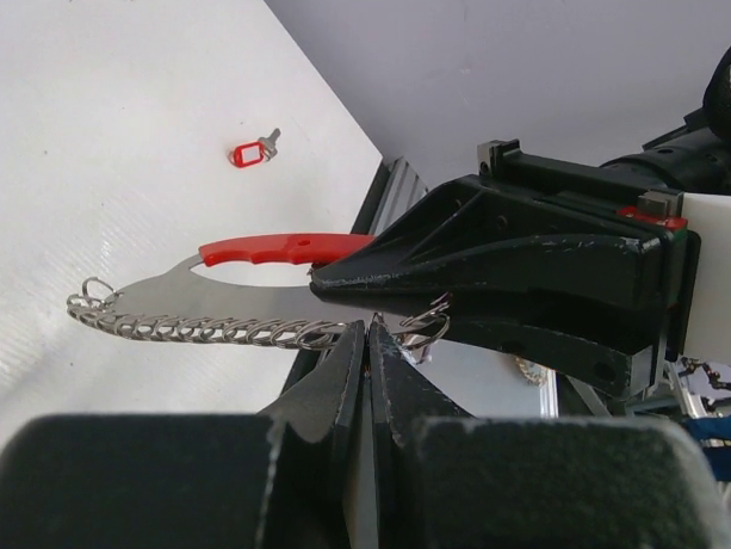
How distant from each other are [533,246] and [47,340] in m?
0.29

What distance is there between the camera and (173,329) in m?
0.19

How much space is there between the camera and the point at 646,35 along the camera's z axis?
596 millimetres

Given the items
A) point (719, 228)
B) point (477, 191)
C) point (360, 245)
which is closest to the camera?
point (719, 228)

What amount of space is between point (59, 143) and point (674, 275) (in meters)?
0.39

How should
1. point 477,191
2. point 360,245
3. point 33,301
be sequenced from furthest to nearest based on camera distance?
point 33,301, point 360,245, point 477,191

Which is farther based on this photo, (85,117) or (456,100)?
(456,100)

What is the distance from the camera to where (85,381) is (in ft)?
0.98

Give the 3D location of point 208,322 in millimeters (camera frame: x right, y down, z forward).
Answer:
(-64, 20, 190)

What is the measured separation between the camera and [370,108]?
75.2 cm

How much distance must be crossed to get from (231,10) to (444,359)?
525 mm

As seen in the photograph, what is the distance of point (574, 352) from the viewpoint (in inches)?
6.47

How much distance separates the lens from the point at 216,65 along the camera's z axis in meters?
0.51

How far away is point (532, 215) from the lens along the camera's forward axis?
0.572 feet

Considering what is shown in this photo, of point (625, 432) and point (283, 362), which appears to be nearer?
point (625, 432)

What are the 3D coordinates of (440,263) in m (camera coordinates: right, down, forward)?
(0.028, -0.004, 0.174)

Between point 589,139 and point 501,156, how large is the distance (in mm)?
595

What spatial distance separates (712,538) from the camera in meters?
0.03

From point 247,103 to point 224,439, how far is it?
54.8cm

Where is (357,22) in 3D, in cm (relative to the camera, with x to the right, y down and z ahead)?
(-1.2, -36.3, 67.1)

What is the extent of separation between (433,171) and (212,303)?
65.4 cm

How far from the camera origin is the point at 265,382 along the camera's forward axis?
411mm

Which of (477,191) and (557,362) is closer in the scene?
(557,362)
